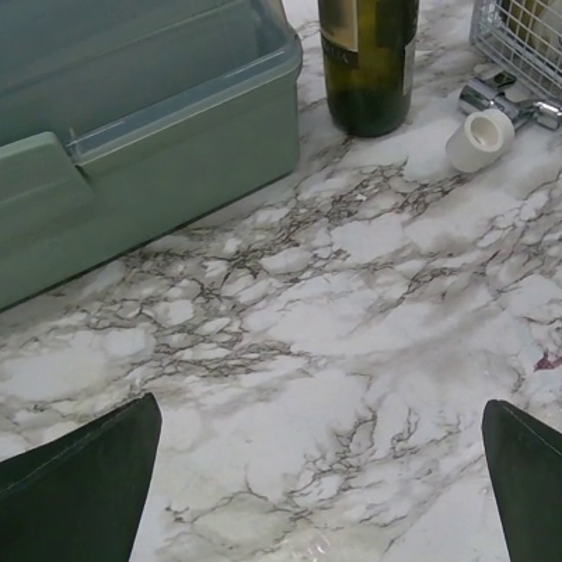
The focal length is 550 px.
In camera-relative terms, what left/right, up/down and forward/back movement carries the pale green plastic toolbox at 67,129 to the position of the wine bottle at 366,34? Report lengths in metres. Round it.
0.18 to the right; 0.09 up; 0.06 forward
Is the 0.054 meters opening of the gripper too small for the white fitting? Answer yes or no.
No.
Which horizontal direction does the wine bottle take toward the white fitting in this image, right or left?
right
Picture-wise, is the wine bottle up or down from the white fitting?
up
